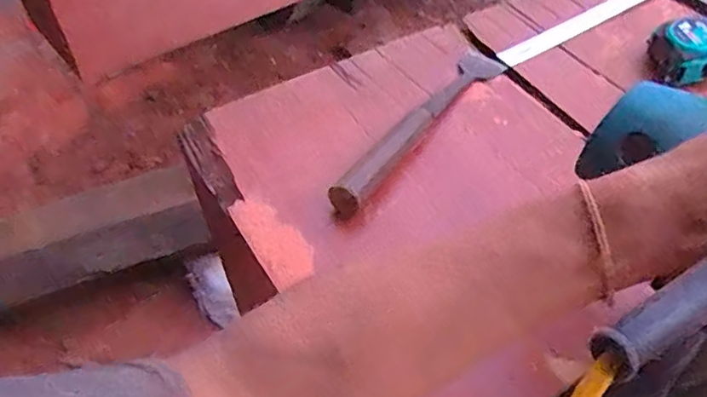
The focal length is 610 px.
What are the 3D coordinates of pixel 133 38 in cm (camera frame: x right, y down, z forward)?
(-47.7, -34.6, 131.5)

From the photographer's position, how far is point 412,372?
281mm

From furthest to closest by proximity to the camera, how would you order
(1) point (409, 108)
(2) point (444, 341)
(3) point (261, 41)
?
(3) point (261, 41) > (1) point (409, 108) > (2) point (444, 341)

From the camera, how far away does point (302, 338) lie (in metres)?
0.28

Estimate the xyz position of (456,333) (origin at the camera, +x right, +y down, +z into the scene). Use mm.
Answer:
(48, 62, 280)

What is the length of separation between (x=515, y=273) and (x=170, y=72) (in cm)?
201.7

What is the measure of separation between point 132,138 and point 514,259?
208.2 centimetres

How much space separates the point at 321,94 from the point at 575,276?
18.35 inches

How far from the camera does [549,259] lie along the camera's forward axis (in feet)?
0.90

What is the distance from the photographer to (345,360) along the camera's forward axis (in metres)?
0.28

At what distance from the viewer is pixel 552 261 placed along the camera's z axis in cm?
27.4

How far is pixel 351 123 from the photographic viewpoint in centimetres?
67.0

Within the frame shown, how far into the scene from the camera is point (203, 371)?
0.29 meters

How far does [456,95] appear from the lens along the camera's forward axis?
65.9 cm

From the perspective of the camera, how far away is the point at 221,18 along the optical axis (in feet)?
4.31

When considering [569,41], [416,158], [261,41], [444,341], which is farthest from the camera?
[261,41]

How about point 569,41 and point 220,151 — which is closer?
point 220,151

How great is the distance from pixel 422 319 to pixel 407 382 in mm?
31

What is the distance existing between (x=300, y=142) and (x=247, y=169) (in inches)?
2.66

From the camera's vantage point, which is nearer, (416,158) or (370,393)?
(370,393)

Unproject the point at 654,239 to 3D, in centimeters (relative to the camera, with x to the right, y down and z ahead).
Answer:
(12.8, 1.8, 25.8)

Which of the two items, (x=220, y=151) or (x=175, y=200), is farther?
(x=175, y=200)

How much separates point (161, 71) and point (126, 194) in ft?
2.44
